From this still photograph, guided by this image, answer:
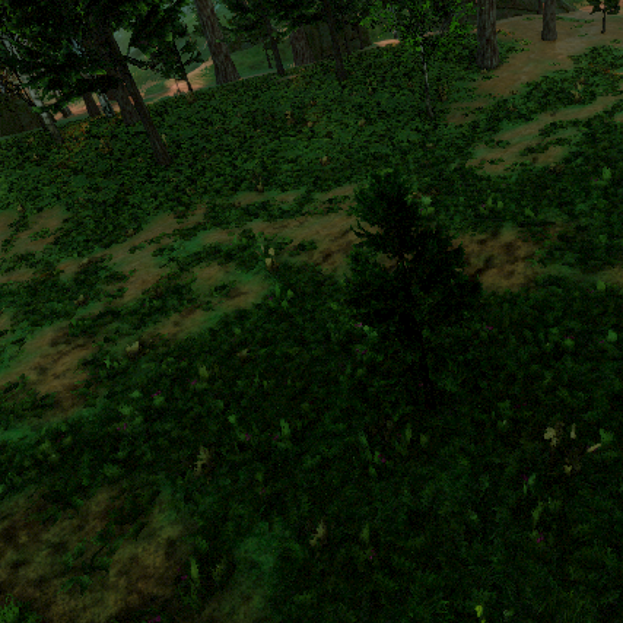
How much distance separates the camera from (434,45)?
19.5 metres

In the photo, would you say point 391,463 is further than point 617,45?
No

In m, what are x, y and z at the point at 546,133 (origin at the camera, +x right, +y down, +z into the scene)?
(8.45, -6.39, 15.66)

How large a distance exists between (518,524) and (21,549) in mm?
6646

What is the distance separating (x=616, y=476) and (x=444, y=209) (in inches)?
361

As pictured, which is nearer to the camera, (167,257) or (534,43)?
(167,257)

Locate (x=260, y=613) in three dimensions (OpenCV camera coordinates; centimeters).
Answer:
(-51, 325, 521)

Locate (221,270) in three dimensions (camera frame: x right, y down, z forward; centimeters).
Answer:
(-238, -114, 1321)

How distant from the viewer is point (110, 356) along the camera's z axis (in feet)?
36.1

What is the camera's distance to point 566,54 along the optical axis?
23601 millimetres

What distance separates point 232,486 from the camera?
678cm

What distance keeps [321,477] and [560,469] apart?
10.1ft

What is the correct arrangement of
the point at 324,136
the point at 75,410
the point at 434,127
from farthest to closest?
the point at 324,136
the point at 434,127
the point at 75,410

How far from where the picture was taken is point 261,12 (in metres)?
28.7

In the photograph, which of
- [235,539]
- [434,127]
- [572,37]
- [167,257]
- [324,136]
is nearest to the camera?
[235,539]

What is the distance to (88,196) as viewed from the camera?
2240 cm

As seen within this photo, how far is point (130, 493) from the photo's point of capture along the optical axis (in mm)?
7328

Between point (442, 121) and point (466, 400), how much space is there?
1692cm

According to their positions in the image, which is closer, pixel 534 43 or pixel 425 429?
pixel 425 429

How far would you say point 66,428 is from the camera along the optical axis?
9045 mm

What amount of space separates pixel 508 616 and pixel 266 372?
5.61m

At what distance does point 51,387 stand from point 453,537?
8.87 m

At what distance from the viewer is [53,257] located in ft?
60.2
